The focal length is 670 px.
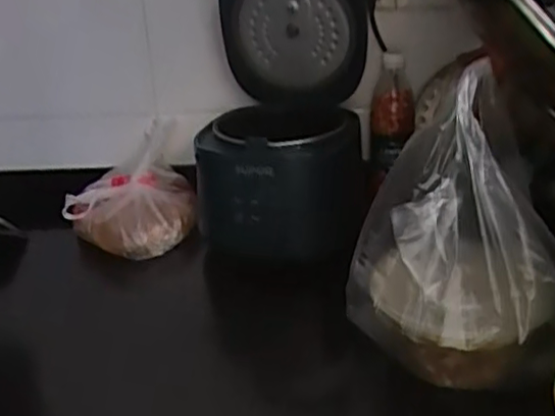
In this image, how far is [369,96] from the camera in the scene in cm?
88.4

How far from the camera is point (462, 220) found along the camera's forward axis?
1.958 feet

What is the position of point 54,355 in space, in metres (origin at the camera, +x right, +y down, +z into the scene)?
(-0.301, 0.200, 0.926)

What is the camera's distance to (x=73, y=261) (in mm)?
899

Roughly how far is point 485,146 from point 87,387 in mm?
646

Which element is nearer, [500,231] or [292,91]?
[500,231]

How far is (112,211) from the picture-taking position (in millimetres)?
878

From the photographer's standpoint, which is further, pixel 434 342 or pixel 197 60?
pixel 197 60

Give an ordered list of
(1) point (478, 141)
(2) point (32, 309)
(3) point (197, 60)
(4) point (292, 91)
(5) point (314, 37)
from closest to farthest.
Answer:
(1) point (478, 141) < (5) point (314, 37) < (4) point (292, 91) < (2) point (32, 309) < (3) point (197, 60)

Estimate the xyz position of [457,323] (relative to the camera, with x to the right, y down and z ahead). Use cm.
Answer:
(15.8, 10.1, 58.2)

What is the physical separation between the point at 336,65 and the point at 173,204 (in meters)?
0.278

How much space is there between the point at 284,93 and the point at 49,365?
48.6cm

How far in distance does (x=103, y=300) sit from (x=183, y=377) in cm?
14.8

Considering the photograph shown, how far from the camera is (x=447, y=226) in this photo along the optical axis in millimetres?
561

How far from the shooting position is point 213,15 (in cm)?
88.6

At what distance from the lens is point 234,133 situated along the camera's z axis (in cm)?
80.8

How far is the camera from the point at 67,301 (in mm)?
911

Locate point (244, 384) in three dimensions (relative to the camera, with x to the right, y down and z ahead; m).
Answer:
(-0.044, 0.237, 0.905)

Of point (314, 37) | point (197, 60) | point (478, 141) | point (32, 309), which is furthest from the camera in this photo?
point (197, 60)

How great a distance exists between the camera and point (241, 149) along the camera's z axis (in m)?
0.785

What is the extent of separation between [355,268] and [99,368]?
1.472 feet

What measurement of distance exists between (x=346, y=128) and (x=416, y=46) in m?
0.132

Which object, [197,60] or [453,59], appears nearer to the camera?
[453,59]
